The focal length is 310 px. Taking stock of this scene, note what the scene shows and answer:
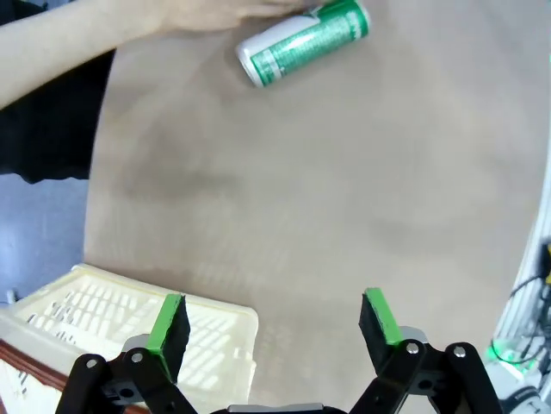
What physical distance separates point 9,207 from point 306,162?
1.728 metres

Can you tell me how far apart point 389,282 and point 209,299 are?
21.7 cm

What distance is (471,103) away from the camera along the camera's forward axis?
0.314 metres

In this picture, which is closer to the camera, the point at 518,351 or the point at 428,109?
the point at 428,109

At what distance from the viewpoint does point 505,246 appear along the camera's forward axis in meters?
0.343

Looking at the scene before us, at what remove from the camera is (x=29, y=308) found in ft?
0.738

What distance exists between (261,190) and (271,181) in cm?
1.5

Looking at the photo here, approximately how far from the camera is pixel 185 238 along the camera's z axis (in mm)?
349

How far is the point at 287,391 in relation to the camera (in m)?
0.383

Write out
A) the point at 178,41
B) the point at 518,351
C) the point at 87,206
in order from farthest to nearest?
the point at 518,351 → the point at 87,206 → the point at 178,41

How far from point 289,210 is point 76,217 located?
1310 millimetres

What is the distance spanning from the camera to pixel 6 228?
4.183 ft

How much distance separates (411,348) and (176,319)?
9.0 centimetres

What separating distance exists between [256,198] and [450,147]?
0.237 metres

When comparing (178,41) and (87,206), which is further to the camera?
(87,206)

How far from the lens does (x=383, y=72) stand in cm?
31.3

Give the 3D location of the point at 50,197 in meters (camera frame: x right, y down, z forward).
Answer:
(-1.083, -0.078, 1.241)

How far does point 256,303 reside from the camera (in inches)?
14.20

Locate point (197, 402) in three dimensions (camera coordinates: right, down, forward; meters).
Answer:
(-0.053, 0.131, 0.186)

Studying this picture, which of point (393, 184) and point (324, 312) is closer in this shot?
point (393, 184)

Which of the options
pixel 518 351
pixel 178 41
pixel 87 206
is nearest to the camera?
pixel 178 41

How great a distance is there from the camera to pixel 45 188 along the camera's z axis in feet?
4.049

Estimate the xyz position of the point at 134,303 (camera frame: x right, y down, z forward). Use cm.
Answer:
(-15.5, 10.0, 31.5)
